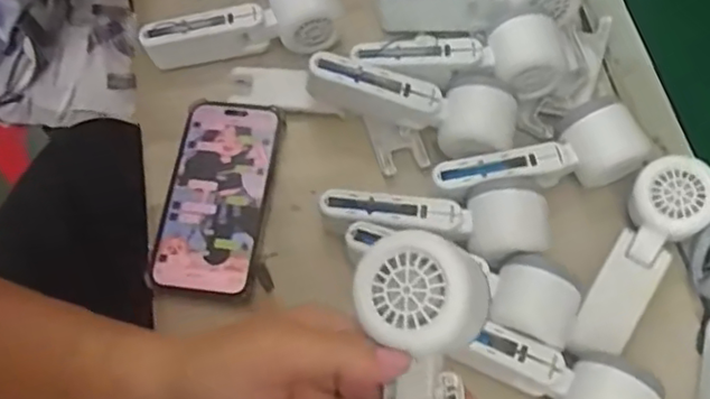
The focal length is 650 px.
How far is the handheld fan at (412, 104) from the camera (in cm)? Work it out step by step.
Opposite edges: (306, 86), (516, 128)
Actual size parallel to the image plane ≈ 16.9 cm
Size in the image = √((516 − 306)² + (128 − 86)²) = 214 px
Distance from the camera = focal length × actual size / size in the image = 650 × 16.9 / 214 = 51.3 cm
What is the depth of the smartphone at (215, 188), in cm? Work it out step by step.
Opposite edges: (235, 104), (195, 295)
Actual size parallel to the image plane ≈ 15.4 cm
Size in the image = √((235 − 195)² + (295 − 104)²) = 195 px
Distance from the camera = focal length × actual size / size in the image = 650 × 15.4 / 195 = 51.3 cm
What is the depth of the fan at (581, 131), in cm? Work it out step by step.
Opposite edges: (441, 190), (629, 111)
Actual size parallel to the image plane ≈ 15.7 cm
Size in the image = √((629 − 441)² + (190 − 111)²) = 204 px
Distance from the camera = focal length × actual size / size in the image = 650 × 15.7 / 204 = 50.0 cm
